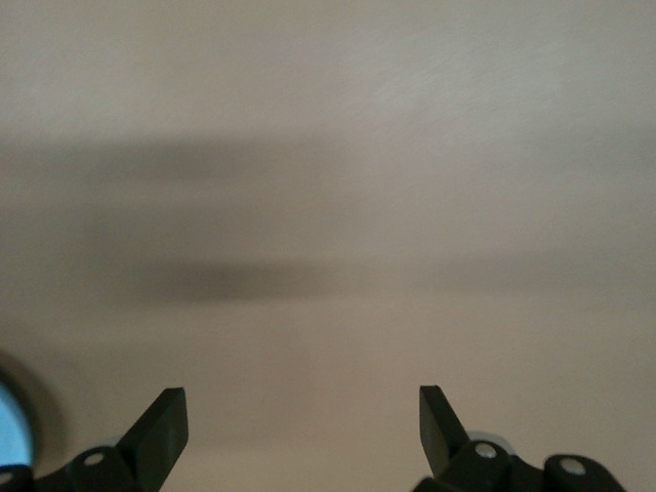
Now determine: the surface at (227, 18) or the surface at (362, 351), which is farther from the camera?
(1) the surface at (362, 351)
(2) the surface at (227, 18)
(1)
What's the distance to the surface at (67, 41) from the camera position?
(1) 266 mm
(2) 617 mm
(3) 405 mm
(1)
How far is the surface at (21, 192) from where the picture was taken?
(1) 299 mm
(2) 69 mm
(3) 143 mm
(1)
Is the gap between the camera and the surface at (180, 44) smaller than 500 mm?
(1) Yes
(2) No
(1)
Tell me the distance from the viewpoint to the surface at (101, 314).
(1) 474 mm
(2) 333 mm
(2)
